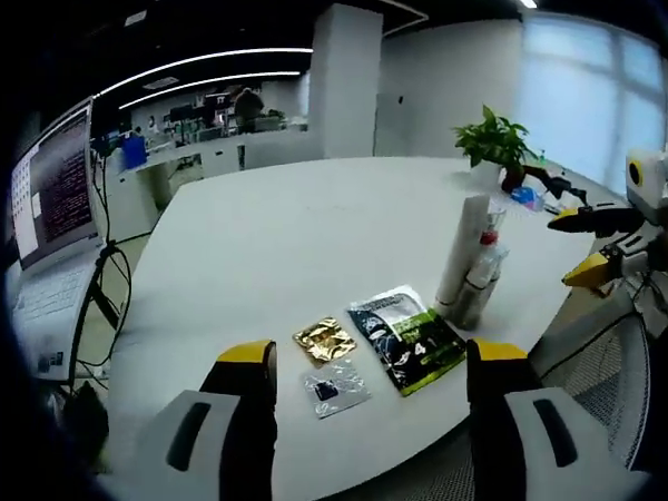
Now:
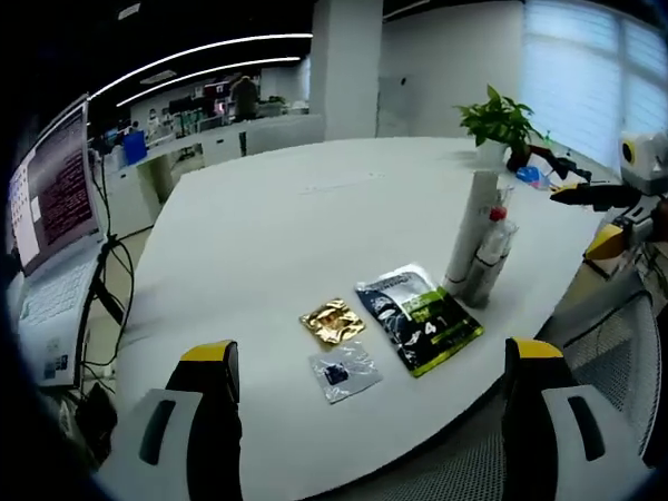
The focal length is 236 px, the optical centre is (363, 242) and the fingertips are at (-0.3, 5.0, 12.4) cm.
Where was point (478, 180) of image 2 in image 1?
[468, 205]
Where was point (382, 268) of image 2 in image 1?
[374, 290]
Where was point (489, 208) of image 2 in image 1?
[480, 232]
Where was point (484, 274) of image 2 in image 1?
[474, 297]
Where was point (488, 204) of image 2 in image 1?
[479, 228]
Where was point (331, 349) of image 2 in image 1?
[322, 367]
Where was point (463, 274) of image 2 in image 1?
[453, 297]
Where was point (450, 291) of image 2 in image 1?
[440, 313]
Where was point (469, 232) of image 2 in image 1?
[459, 255]
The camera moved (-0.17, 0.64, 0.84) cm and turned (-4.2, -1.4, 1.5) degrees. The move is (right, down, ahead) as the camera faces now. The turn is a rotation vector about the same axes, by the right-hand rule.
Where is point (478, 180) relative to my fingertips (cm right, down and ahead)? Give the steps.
Same point in image 1: (468, 205)
Lens distortion: too large to triangulate
Depth by eye ≈ 21.7 cm
Right of the camera ≈ 11.9 cm
Down from the camera ≈ -6.4 cm
Offset = (right, down, depth) - fingertips = (11.9, -6.4, 21.7) - (-0.3, 5.0, 12.4) = (12.2, -11.4, 9.3) cm
If I closed now, would that point be between the fingertips? no
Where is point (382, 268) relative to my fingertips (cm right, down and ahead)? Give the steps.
Same point in image 1: (374, 290)
Lens distortion: small
With the camera's turn undone = (374, 290) rotated by (4.2, 1.4, -1.5) degrees = (381, 272)
Disparity in y = 272 - 268 = 4 px, too small to triangulate
Depth by eye ≈ 37.0 cm
Right of the camera = (x - centre x) × depth / focal length = (382 - 363) × 37.0 / 236 = 3.0 cm
Down from the camera = (y - centre y) × depth / focal length = (268 - 242) × 37.0 / 236 = 4.1 cm
Offset = (right, down, depth) - fingertips = (3.0, 4.1, 37.0) - (-0.3, 5.0, 12.4) = (3.3, -0.9, 24.6) cm
If I closed now, would that point be between the fingertips? no
